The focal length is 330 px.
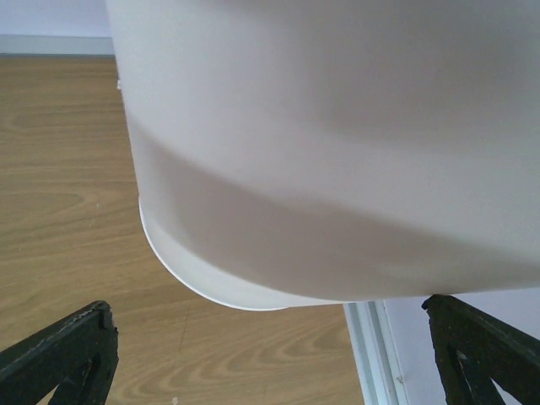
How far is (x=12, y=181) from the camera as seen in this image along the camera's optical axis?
26.5 centimetres

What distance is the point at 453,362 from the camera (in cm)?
8.1

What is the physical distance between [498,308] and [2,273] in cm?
37.0

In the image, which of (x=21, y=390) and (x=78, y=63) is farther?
(x=78, y=63)

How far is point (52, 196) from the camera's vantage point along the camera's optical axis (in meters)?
0.270

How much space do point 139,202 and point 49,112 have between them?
0.123 m

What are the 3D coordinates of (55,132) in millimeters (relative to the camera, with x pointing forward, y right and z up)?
(284, -188, 62)

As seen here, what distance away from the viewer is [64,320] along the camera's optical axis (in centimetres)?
8.3

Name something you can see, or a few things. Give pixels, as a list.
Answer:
- round white bin (337, 169)

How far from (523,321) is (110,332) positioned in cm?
25.5

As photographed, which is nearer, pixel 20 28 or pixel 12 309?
pixel 12 309

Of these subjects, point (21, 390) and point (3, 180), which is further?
point (3, 180)

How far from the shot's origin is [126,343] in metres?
0.257

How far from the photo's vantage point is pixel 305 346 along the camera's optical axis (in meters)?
0.292

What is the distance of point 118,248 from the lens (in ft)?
0.897

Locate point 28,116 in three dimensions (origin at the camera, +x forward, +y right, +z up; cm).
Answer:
(28.1, -20.9, 7.5)

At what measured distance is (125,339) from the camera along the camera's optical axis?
25.8 cm

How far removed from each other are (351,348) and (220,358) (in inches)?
4.72
